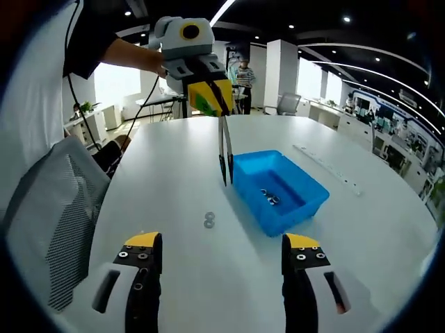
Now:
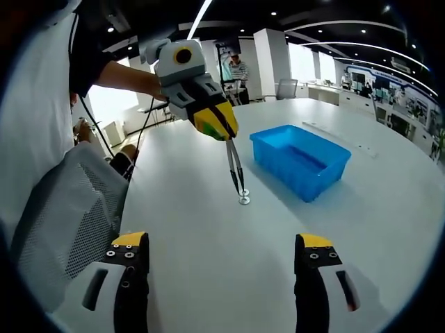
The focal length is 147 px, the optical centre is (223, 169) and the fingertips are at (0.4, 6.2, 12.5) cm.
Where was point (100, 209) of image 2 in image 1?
[81, 201]
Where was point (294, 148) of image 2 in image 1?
[274, 176]
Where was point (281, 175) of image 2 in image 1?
[251, 204]
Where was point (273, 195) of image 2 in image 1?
[238, 222]
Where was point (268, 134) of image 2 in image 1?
[248, 158]
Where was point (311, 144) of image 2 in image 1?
[292, 175]
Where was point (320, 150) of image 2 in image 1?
[299, 183]
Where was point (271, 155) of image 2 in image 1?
[245, 183]
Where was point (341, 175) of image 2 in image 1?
[314, 214]
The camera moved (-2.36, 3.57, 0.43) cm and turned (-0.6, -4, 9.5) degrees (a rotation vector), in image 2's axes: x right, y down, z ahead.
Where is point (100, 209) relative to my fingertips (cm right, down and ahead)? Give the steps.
Match in image 1: (81, 201)
Lens distortion: too large to triangulate
Depth by eye ≈ 19.6 cm
Right of the camera ≈ -23.0 cm
Down from the camera ≈ 7.4 cm
From the fingertips = (right, down, depth) − fingertips = (-23.0, 7.4, 19.6) − (0.4, 6.2, 12.5) = (-23.4, 1.2, 7.1) cm
Between the fingers? no
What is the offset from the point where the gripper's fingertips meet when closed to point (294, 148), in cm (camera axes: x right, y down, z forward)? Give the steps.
Match in image 1: (274, 176)
Lens distortion: small
Without the rotation = (274, 176) rotated by (0.6, 4, -9.5) degrees = (286, 165)
Parallax in y = 165 − 148 = 17 px
Pixels from centre = 165 − 169 = -4 px
Depth = (focal length × move down − pixels from centre × move ahead) ÷ parallax = (147 × 3.57 − (-4) × 0.43) ÷ 17 = (524.79 − (-1.72)) ÷ 17 = 526.51 ÷ 17 = 31.0 cm
Right of the camera ≈ 16.4 cm
Down from the camera ≈ -4.9 cm
From the fingertips = (right, down, depth) − fingertips = (16.4, -4.9, 31.0) − (0.4, 6.2, 12.5) = (16.0, -11.1, 18.5) cm
Between the fingers? no
